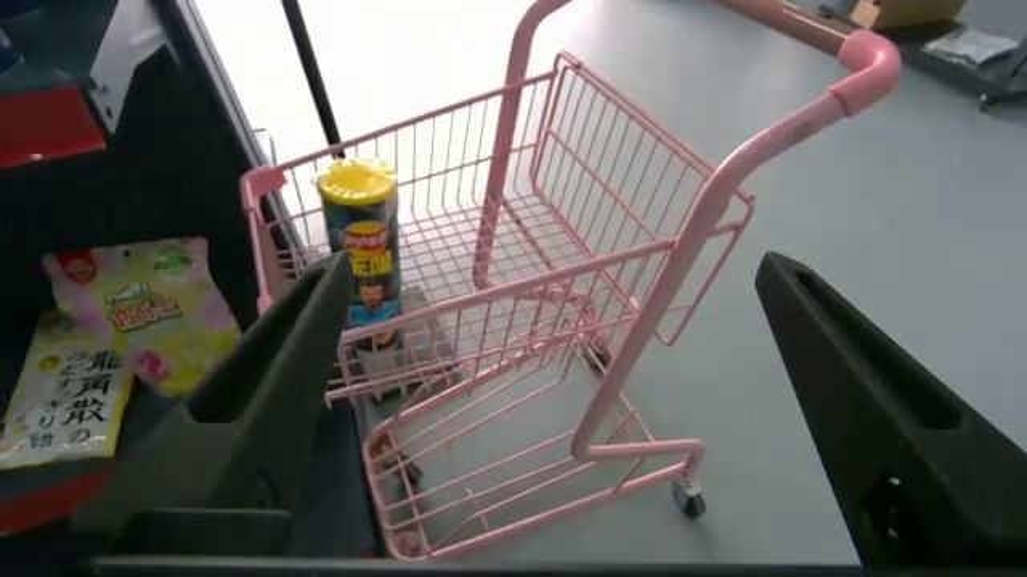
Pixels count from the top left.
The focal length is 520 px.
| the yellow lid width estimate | 67 millimetres |
